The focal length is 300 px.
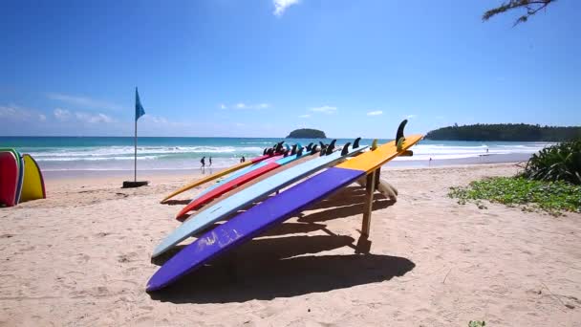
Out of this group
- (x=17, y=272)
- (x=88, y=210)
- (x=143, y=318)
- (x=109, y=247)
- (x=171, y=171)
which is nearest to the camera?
(x=143, y=318)

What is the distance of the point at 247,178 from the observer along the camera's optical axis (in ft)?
16.8

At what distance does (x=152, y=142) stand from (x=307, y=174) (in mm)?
57035

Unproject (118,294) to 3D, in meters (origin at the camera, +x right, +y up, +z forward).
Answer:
(-1.36, -1.03, 2.36)

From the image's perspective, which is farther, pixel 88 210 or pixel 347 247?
pixel 88 210

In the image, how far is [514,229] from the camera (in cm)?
389

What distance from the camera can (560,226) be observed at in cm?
403

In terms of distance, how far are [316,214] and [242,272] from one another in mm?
2026

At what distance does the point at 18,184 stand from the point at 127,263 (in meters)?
5.22

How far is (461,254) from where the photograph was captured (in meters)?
3.15

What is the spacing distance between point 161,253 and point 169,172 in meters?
13.4

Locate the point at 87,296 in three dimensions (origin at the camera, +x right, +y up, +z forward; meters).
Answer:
(-1.57, -1.03, 2.31)

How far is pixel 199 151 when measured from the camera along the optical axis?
31516 mm

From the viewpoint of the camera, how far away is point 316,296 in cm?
234

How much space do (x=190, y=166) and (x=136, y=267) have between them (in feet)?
53.7

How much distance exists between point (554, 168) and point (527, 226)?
396cm

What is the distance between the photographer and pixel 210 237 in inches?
104

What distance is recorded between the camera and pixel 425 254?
316 centimetres

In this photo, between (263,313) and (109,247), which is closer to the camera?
(263,313)

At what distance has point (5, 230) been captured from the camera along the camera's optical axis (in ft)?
13.0

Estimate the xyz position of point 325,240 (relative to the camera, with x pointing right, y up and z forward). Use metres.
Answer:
(0.43, -0.94, 3.65)

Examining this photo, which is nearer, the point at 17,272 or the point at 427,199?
the point at 17,272

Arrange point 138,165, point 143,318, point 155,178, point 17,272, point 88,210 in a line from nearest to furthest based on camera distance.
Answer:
point 143,318 < point 17,272 < point 88,210 < point 155,178 < point 138,165
